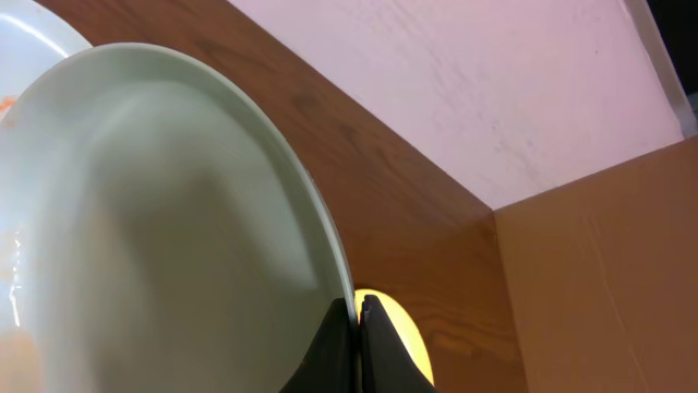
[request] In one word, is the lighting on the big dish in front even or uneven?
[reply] Uneven
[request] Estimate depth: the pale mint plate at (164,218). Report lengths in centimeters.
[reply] I'd estimate 13.9 centimeters.
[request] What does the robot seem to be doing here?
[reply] It seems to be gripping or handling a plate by its edge.
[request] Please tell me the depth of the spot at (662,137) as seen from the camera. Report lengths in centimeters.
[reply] Close to 60.4 centimeters.
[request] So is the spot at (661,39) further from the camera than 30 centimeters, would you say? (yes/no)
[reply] yes
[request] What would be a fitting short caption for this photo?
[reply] Gripper at a plate's rim
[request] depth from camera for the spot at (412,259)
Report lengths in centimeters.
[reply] I'd say 53.1 centimeters.
